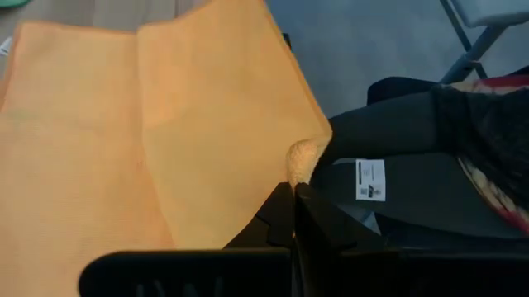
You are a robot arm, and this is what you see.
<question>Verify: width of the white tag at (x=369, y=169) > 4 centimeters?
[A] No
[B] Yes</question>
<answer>B</answer>
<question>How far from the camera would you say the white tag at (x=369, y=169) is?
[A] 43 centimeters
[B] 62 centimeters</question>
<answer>B</answer>
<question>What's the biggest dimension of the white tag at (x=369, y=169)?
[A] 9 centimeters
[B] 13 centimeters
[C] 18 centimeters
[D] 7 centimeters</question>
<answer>A</answer>
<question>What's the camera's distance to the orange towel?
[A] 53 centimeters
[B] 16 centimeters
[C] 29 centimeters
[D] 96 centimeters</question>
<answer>C</answer>
